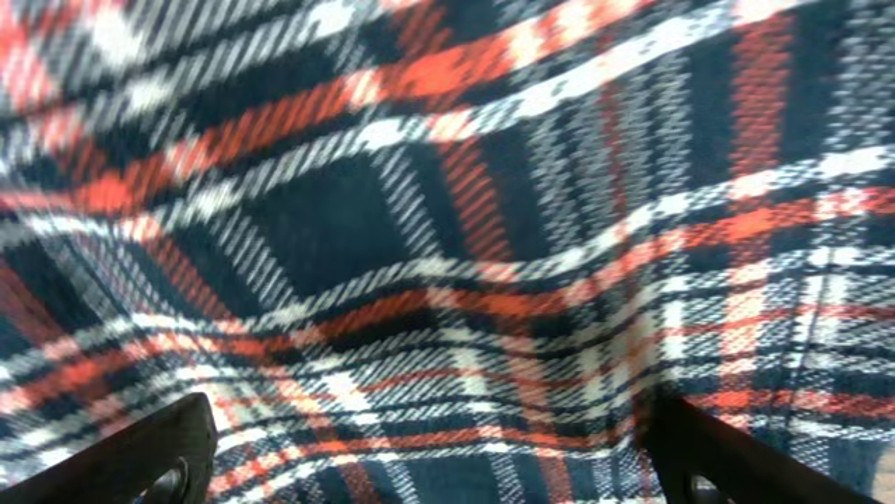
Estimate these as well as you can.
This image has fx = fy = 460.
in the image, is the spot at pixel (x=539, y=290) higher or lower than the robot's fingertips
higher
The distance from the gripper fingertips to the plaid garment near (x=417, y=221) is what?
4.7 cm
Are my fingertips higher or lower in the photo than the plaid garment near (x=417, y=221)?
lower
